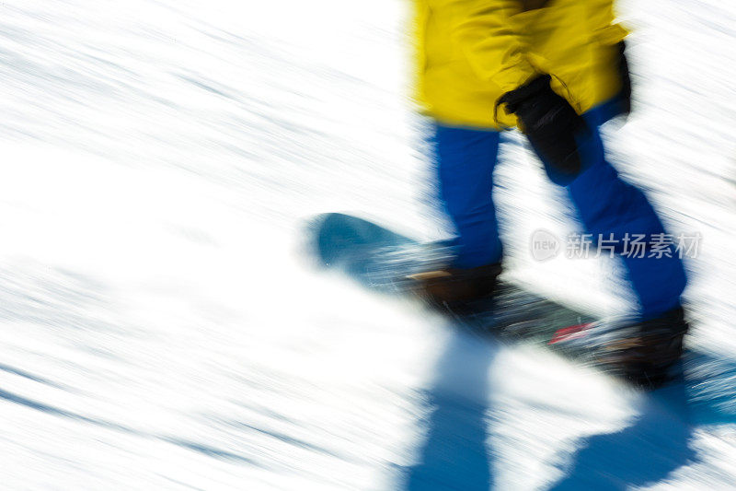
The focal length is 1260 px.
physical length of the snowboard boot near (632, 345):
0.3 metres.
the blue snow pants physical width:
0.4 metres.
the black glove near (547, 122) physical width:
0.1 metres.
